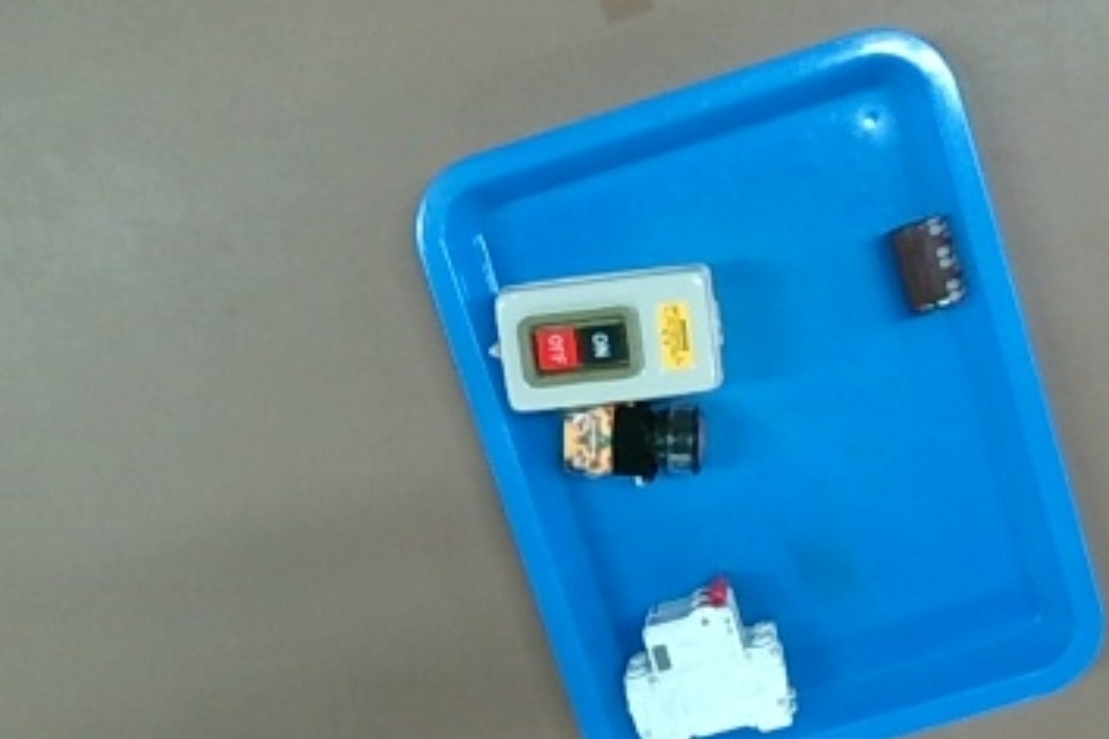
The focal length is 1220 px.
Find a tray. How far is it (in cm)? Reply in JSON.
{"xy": [878, 499], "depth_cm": 62.1}
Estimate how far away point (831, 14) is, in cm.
58.8
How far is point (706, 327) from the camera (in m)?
0.559
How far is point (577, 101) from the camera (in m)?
0.597
